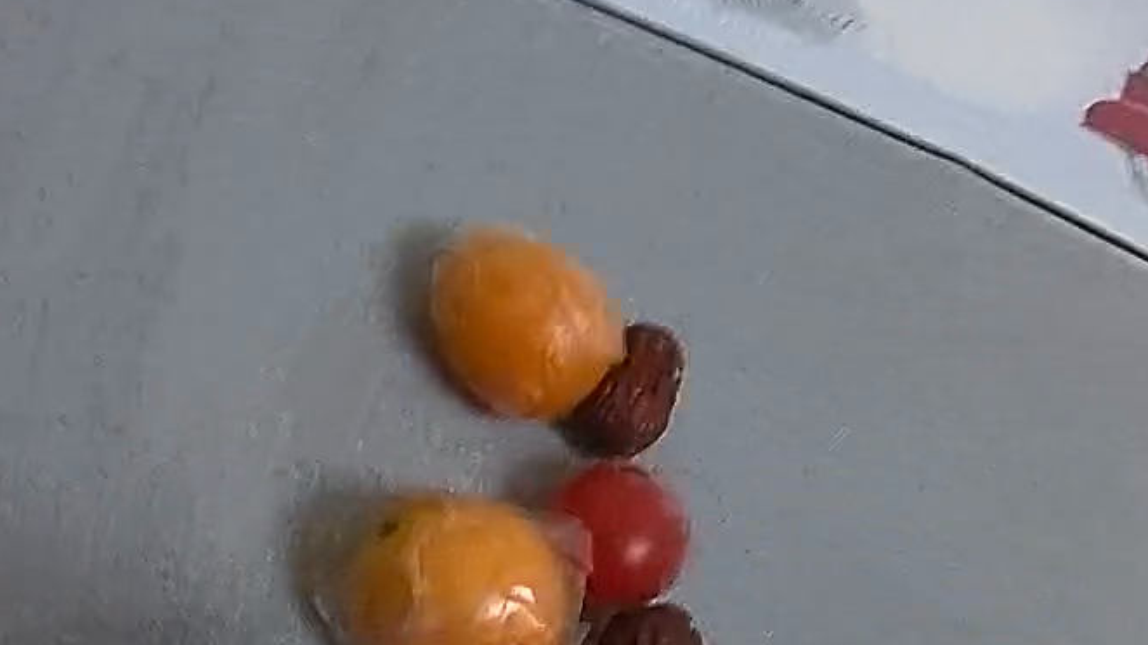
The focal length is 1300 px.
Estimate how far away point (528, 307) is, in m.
0.262
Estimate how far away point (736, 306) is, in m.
0.325
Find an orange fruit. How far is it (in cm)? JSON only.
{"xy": [529, 328], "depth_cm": 26.2}
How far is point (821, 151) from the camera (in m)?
0.369
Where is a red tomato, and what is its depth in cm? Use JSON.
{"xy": [635, 524], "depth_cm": 25.2}
